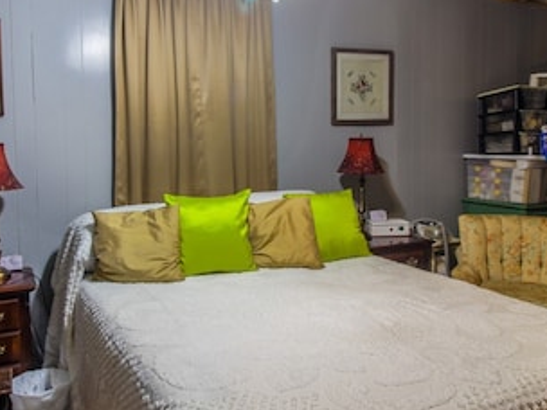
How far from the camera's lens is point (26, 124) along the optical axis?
264 cm

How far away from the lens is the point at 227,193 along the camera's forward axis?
3.18 m

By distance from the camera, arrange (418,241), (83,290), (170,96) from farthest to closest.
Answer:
(418,241) > (170,96) > (83,290)

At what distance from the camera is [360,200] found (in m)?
3.67

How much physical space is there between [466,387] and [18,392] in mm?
1765

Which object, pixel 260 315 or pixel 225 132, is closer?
pixel 260 315

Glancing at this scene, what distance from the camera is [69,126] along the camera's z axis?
2.76 m

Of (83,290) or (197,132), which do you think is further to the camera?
(197,132)

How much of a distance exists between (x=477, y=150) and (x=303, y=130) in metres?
1.55

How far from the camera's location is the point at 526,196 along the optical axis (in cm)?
386

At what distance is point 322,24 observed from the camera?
3.49 metres

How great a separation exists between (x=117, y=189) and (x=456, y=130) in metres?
2.59

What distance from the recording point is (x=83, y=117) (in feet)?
9.15

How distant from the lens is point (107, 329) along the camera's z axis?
1.87 m

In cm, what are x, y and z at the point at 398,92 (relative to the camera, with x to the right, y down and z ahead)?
(87, -80, 385)

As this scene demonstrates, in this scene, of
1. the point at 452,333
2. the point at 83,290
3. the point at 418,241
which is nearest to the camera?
the point at 452,333

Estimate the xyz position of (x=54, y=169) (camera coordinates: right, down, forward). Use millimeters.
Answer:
(-1154, -187, 2741)

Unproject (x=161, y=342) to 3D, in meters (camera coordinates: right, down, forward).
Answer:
(-0.36, 0.43, 1.70)

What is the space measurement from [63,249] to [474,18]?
11.0 feet

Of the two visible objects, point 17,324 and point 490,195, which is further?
point 490,195

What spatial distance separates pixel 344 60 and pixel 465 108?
45.1 inches

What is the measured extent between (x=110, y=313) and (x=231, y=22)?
1889 mm

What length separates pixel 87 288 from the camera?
230 cm
